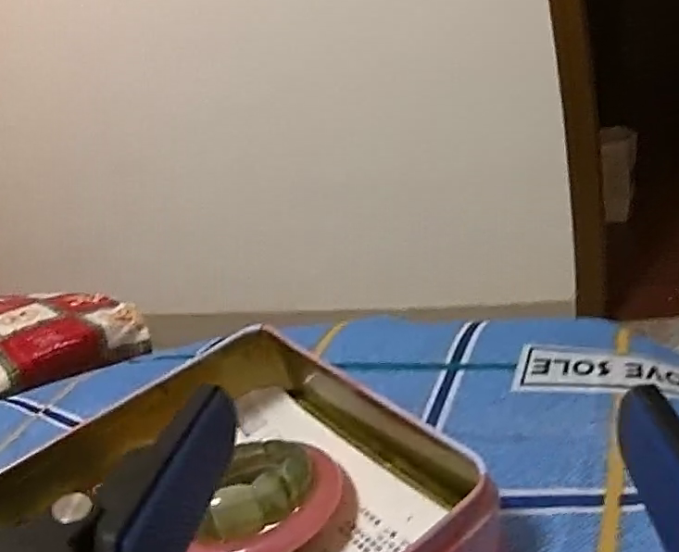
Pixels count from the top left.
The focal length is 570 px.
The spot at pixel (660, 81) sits 2.34 metres from the camera.
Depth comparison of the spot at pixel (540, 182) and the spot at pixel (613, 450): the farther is the spot at pixel (540, 182).
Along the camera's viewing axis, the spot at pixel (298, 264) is 1.48 metres out.
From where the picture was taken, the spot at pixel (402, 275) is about 1.40 metres away.
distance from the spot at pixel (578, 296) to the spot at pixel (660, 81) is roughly 1.76 metres
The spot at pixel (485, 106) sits 1.15 metres from the camera.
